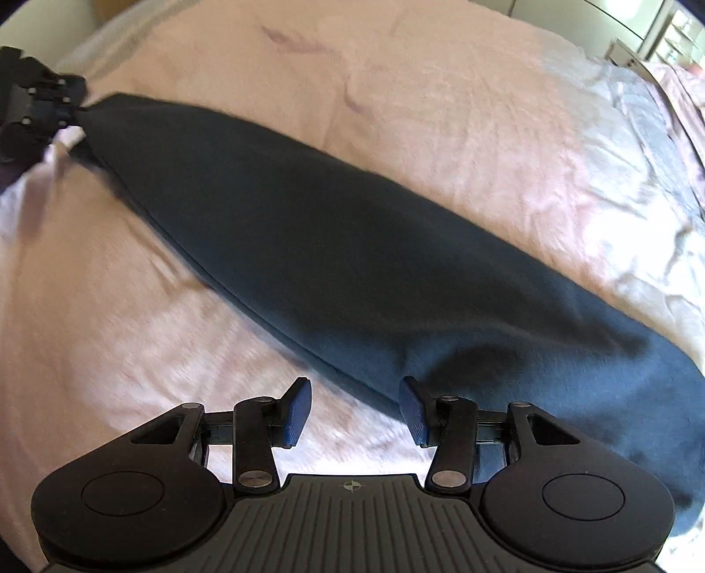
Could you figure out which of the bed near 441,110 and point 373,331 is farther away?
The bed near 441,110.
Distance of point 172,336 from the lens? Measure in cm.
21.7cm.
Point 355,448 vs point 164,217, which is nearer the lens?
Point 355,448.
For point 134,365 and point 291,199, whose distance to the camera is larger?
Point 291,199.
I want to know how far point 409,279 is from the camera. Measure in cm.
24.9cm.
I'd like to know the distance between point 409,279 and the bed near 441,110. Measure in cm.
27.5cm.
